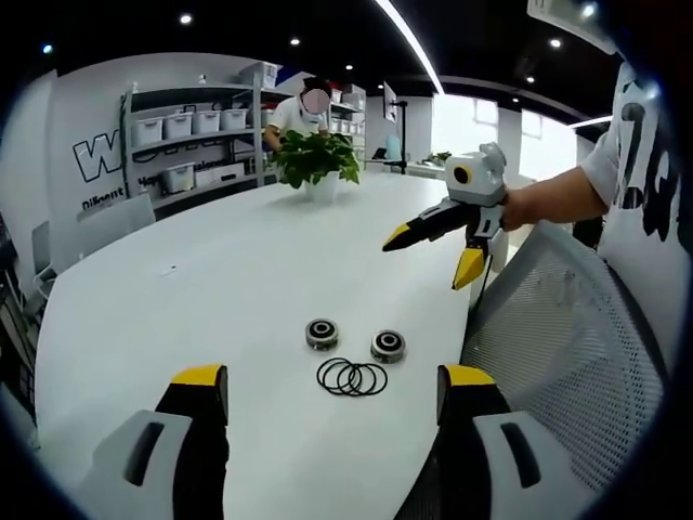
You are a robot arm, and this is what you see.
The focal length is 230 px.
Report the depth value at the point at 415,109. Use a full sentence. The distance between the lens and the point at 415,109 is 442.8 centimeters.
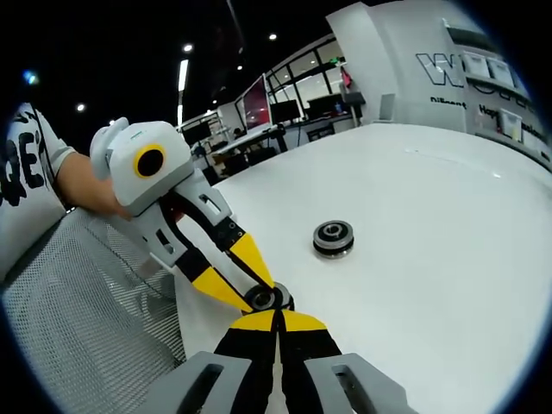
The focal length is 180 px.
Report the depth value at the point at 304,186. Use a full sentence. The distance between the lens and the point at 304,186 is 34.7 centimeters.
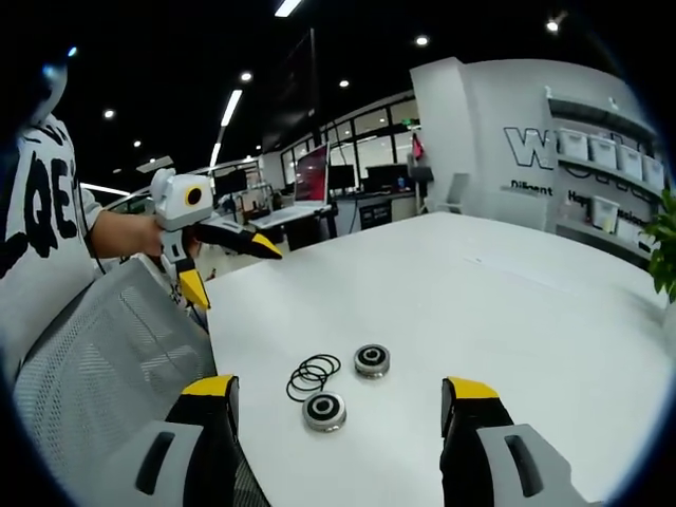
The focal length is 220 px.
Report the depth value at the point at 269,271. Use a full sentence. The distance between the lens and the point at 269,271 is 57.2 centimeters.
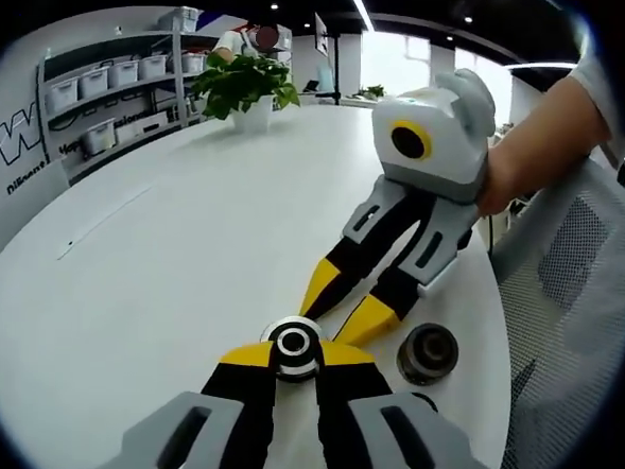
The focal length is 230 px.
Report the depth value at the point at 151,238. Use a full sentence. The distance between the lens and the point at 151,238 is 22.9 centimeters.
